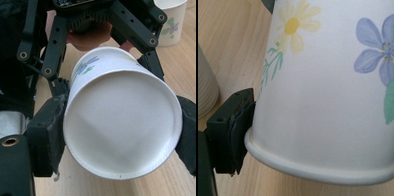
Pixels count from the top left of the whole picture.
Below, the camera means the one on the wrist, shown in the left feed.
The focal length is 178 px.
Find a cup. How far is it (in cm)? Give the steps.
Pixel: (122, 126)
Edge pixels: (79, 163), (152, 74)
Apparent size = √((152 - 79)² + (163 - 74)²) = 115 px
True size ≈ 5.0 cm
Depth = focal length × true size / apparent size = 178 × 5.0 / 115 = 7.7 cm
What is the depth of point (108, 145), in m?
0.080
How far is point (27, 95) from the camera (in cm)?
40.2
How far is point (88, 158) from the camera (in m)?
0.081
